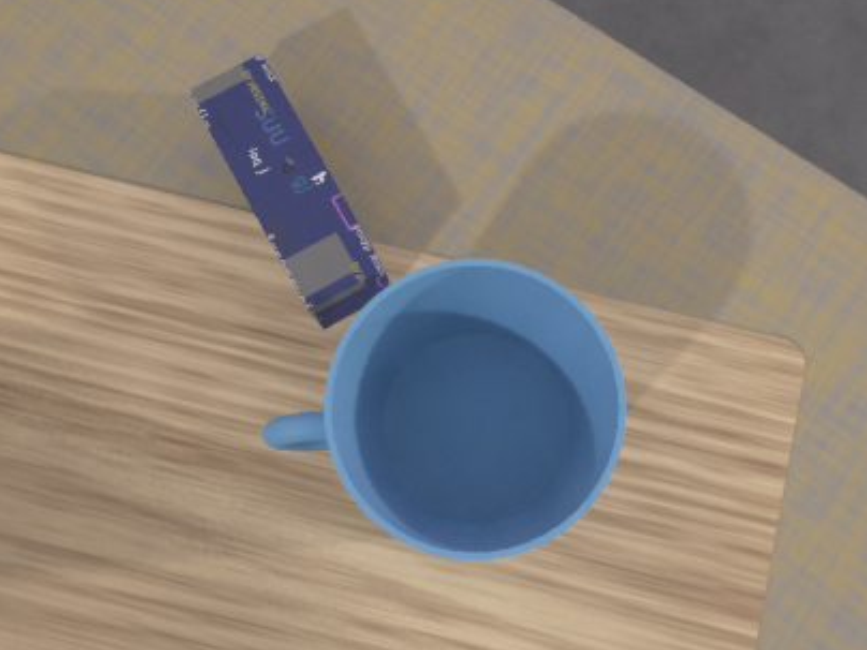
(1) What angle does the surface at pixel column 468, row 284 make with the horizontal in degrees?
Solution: approximately 85 degrees
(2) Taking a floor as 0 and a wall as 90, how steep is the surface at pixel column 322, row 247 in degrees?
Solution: approximately 0 degrees
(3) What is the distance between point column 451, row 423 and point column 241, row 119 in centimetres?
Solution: approximately 15.0 centimetres
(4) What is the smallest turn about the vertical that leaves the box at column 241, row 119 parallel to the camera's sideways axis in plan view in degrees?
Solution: approximately 61 degrees
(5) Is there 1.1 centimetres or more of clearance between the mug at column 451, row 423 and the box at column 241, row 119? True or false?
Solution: true
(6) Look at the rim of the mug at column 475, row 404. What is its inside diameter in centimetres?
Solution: approximately 9.3 centimetres
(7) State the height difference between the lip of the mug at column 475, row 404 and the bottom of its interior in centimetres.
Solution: approximately 8.3 centimetres
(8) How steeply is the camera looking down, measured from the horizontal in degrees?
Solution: approximately 78 degrees
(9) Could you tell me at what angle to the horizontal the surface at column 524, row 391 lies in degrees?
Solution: approximately 0 degrees
